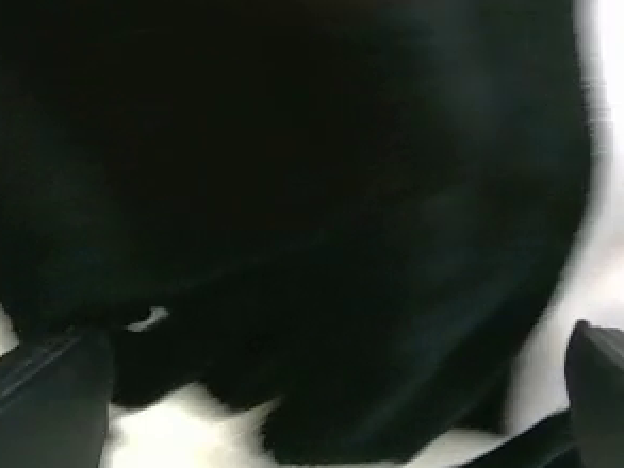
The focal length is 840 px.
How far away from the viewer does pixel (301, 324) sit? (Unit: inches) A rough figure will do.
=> Roughly 6 in
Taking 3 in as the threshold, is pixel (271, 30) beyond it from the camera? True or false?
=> True
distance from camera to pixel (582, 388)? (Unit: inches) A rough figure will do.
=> Roughly 6 in
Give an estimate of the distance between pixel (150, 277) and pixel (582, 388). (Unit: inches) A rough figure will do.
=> Roughly 3 in
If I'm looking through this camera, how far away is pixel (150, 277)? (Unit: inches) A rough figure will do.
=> Roughly 6 in
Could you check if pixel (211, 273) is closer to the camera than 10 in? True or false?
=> True
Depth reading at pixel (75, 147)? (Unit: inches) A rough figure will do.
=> Roughly 5 in
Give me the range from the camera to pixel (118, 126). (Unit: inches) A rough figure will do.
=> Roughly 5 in
